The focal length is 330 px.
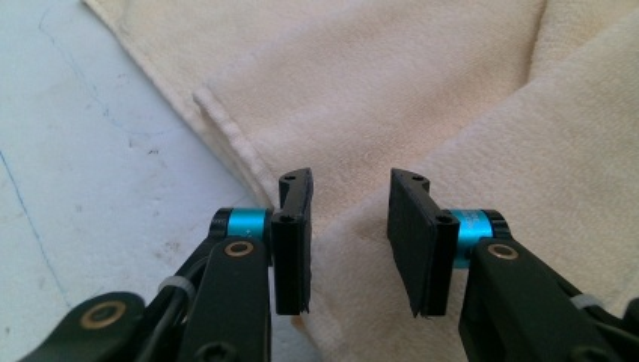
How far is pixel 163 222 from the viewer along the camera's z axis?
0.143 m

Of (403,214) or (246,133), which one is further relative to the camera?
(246,133)

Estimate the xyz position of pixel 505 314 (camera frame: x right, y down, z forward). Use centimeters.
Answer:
(3.2, 2.3, 5.6)

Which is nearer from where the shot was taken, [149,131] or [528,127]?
[528,127]

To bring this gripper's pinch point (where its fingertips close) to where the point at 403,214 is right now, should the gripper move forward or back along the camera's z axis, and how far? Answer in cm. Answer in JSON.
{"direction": "back", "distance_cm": 2.3}

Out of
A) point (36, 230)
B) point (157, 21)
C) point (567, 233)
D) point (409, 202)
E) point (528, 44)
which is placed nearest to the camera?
point (409, 202)

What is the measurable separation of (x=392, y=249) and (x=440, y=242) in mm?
28

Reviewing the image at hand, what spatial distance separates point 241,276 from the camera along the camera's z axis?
0.205 ft

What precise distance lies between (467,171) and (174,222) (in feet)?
0.402

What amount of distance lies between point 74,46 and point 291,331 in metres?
0.226

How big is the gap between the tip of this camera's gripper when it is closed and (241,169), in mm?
44

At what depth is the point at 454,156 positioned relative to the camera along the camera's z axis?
4.91 inches

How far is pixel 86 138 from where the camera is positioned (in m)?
0.170

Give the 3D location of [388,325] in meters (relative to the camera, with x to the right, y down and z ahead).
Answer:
(0.019, 0.041, 0.093)

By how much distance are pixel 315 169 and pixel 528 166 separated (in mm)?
79

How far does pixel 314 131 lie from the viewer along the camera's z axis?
0.442ft

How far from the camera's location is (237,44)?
7.81 inches

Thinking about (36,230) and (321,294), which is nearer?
(321,294)

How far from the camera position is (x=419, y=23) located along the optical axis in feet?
0.570

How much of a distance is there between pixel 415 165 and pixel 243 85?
81 mm

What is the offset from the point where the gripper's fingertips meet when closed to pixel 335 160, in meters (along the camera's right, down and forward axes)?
(-0.003, -0.016, 0.016)

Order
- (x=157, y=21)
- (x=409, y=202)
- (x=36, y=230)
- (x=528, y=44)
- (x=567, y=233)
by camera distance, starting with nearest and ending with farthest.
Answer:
(x=409, y=202) < (x=567, y=233) < (x=36, y=230) < (x=528, y=44) < (x=157, y=21)

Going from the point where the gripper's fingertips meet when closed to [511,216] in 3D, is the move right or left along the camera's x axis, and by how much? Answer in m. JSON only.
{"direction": "right", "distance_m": 0.056}

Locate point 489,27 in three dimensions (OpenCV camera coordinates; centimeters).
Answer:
(9.0, -8.1, 17.2)

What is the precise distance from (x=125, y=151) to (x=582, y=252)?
0.646 feet

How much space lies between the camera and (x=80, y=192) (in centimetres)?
15.4

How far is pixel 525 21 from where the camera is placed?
176 millimetres
